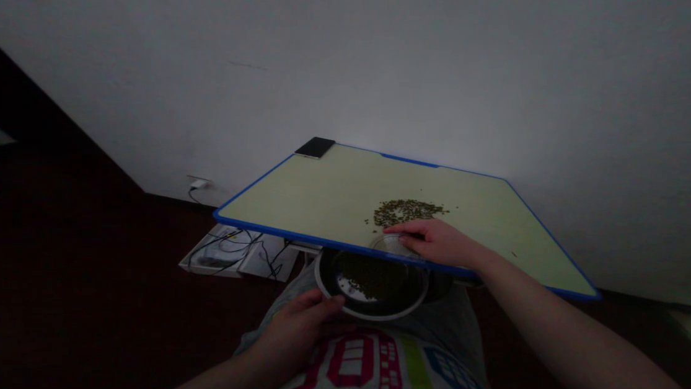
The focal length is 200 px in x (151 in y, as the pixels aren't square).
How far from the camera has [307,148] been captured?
561mm

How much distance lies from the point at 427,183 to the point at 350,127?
32.4 cm

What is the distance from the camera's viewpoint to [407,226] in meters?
0.281

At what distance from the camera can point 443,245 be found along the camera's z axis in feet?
0.796

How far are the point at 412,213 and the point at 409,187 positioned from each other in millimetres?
119

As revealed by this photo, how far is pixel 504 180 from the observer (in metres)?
0.553

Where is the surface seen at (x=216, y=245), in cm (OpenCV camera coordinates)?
(-56.5, 30.4, 93.3)

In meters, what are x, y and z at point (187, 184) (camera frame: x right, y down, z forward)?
(-0.724, -0.059, 0.993)

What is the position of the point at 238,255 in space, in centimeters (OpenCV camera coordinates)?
(-45.5, 35.3, 90.2)

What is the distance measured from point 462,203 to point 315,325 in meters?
0.413

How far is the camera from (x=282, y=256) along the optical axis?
74.0 centimetres

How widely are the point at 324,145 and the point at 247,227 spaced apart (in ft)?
1.270

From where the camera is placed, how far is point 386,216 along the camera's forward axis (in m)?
0.371

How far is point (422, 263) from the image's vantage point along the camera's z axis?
0.976 feet

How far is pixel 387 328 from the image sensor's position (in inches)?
10.65

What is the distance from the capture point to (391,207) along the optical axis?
39.6 centimetres

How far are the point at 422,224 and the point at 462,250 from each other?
0.208 ft
